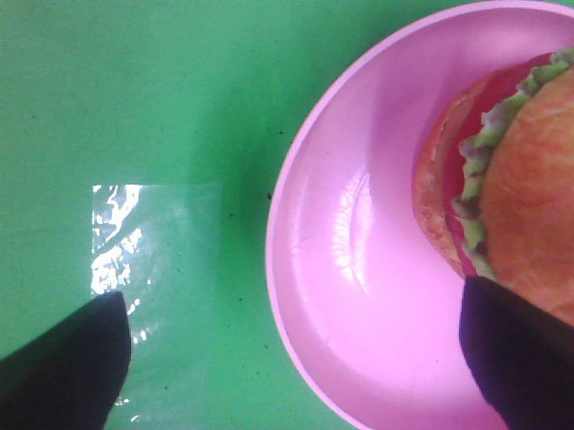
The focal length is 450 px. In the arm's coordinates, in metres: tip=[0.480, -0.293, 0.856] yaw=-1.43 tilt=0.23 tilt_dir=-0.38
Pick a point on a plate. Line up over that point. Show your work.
Plate: pixel (351, 295)
Spot straight below the gripper: (259, 229)
Error right in the image ≈ 0.046 m
Error up in the image ≈ -0.034 m
Image right, in the arm's axes = (cos(yaw), sin(yaw)) = (cos(-1.43), sin(-1.43)) = (0.140, -0.990)
Image up, in the arm's axes = (-sin(yaw), cos(yaw)) = (0.990, 0.140)
Move = error right × image right + error up × image up = 0.046 × (0.140, -0.990) + (-0.034) × (0.990, 0.140) = (-0.027, -0.050) m
Target = tip + move = (0.480, -0.293) + (-0.027, -0.050) = (0.453, -0.343) m
Length of the move = √((-0.027)² + (-0.050)²) = 0.057 m
Lined up already (within 0.02 m)? 0.057 ≥ 0.02, so no
